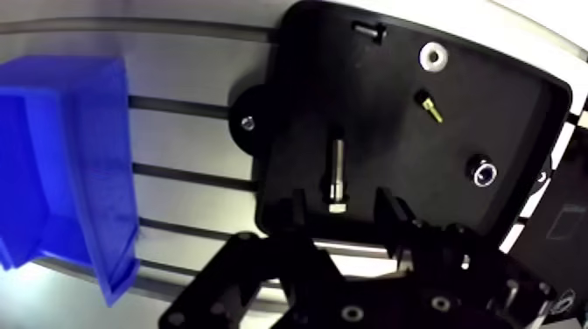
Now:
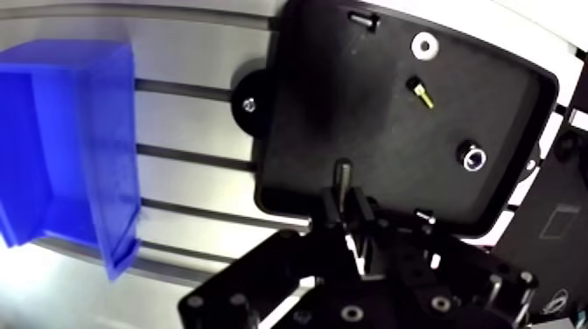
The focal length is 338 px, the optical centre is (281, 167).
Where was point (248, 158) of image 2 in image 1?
[249, 178]
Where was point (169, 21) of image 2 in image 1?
[162, 35]
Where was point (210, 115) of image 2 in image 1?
[207, 133]
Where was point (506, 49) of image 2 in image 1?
[517, 58]
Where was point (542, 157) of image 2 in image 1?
[554, 167]
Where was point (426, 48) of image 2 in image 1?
[435, 59]
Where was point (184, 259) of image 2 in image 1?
[185, 278]
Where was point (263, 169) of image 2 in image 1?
[264, 188]
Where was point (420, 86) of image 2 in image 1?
[429, 99]
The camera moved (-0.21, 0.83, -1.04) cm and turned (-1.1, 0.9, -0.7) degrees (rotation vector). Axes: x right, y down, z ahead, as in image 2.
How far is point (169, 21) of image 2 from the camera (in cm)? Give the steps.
Same point in image 1: (162, 35)
Lens distortion: too large to triangulate
Depth ≈ 18.4 cm
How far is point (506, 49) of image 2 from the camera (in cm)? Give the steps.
Same point in image 1: (517, 58)
Lens distortion: too large to triangulate
Depth ≈ 18.0 cm
